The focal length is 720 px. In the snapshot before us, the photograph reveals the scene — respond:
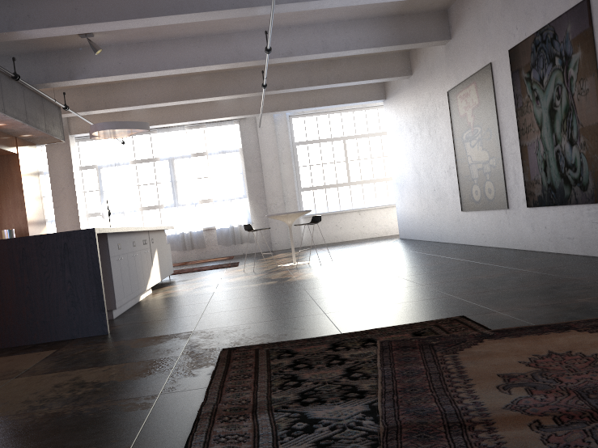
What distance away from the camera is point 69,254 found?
6.41 metres

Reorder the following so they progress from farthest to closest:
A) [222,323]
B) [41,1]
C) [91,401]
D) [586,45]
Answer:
[41,1] > [586,45] > [222,323] > [91,401]

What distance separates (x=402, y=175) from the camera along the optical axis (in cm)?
1691

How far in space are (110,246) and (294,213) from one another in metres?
5.36

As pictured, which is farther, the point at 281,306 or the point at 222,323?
the point at 281,306

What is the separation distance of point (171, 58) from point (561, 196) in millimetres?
6521

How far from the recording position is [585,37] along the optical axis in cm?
746

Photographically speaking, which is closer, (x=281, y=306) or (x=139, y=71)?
(x=281, y=306)

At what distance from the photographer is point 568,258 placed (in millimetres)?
7988

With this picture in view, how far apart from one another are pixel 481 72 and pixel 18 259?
7256 millimetres

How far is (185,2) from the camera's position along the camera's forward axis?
8.78m

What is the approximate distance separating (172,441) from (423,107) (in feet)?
40.1

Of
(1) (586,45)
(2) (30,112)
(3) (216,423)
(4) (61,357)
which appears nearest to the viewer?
(3) (216,423)

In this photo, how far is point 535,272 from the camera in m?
7.00

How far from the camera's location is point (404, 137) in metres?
16.3

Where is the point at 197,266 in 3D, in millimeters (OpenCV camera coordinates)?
(-2370, 989, 16678)

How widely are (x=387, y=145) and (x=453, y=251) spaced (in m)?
9.99

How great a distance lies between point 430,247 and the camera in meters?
13.1

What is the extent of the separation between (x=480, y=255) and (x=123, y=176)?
500 inches

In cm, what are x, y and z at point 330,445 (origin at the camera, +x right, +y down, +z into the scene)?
(11, 77, 250)

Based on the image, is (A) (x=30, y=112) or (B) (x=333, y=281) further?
(A) (x=30, y=112)

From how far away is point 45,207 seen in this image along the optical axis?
65.4 ft

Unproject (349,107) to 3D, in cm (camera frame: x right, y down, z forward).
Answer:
(146, -333, 2057)
